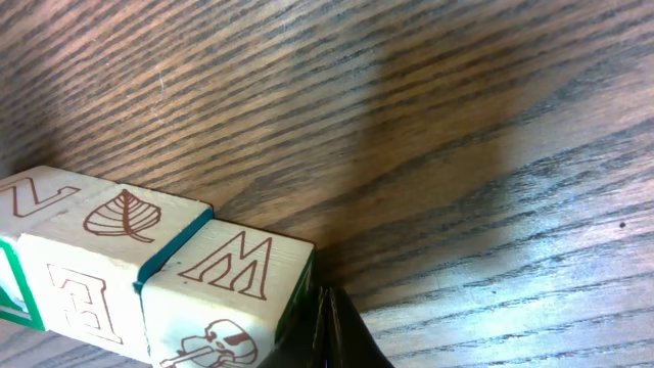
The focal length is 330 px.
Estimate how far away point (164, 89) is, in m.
0.081
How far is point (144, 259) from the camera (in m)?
0.070
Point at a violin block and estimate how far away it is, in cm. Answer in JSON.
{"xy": [42, 190], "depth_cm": 8.9}
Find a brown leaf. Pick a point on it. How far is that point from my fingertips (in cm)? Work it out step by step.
Where the fingertips would meet: at (323, 304), depth ≈ 9.5 cm
Brown leaf: at (126, 215), depth ≈ 8.3 cm
Ahead = object depth - fingertip depth = 8.3 - 9.5 = -1.2 cm
Right of the fingertips ≈ -5.0 cm
Down from the fingertips ≈ -2.7 cm
Distance = sqrt(ahead^2 + right^2 + down^2) = sqrt((-1.2)^2 + (-5.0)^2 + (-2.7)^2) = 5.8 cm
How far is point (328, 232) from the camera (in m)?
0.087
